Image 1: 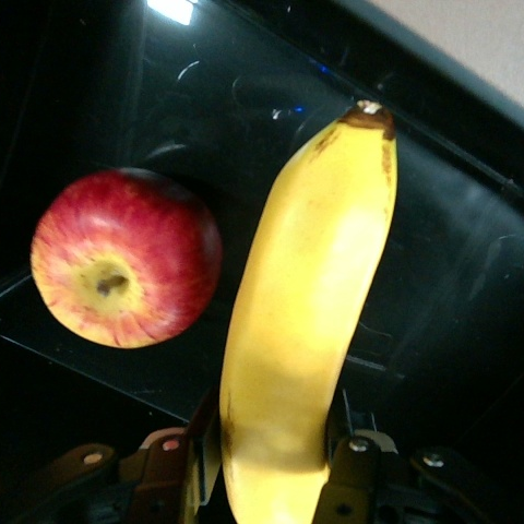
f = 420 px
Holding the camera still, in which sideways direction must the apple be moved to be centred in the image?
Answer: right
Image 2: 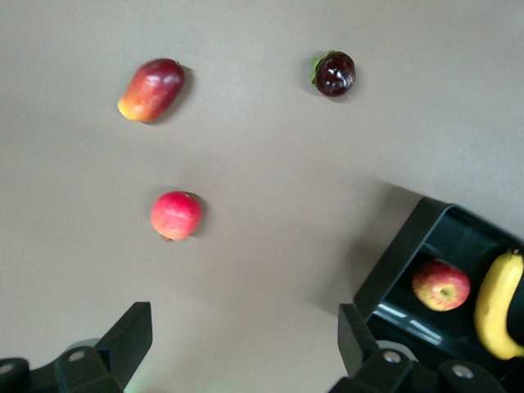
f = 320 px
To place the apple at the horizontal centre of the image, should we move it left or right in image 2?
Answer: left
